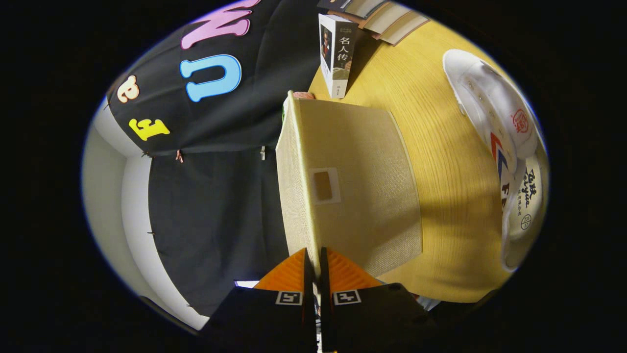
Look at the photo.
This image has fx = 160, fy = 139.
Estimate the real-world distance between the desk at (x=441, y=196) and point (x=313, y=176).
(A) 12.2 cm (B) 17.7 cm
B
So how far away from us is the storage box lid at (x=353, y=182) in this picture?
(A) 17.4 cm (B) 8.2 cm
A
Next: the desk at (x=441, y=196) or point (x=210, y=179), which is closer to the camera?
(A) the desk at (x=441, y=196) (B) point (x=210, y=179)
A
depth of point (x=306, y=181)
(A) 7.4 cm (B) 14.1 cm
B
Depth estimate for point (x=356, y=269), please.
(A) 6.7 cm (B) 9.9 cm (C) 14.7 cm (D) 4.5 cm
B
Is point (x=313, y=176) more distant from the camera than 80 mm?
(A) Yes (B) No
A
